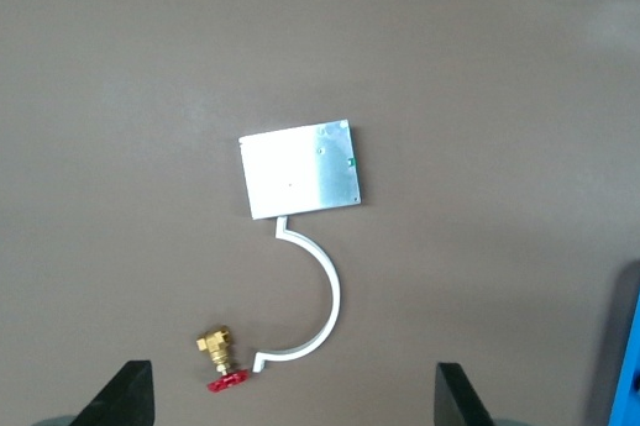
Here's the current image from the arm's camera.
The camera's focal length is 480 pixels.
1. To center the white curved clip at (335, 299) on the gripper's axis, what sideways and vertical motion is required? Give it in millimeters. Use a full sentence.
To line the gripper up with the white curved clip at (335, 299) in its own frame, it should move 24mm to the right and 86mm down.
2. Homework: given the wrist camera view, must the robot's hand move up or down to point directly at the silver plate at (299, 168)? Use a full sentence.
In my own camera frame, to point at the silver plate at (299, 168) I have to go up.
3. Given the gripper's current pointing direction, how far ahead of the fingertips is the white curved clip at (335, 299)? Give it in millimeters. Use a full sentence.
In the pointing direction, the distance still to close between the jaws and the white curved clip at (335, 299) is 414mm.
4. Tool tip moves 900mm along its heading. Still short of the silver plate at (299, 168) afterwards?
No.
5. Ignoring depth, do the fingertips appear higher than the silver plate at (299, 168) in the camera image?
No.
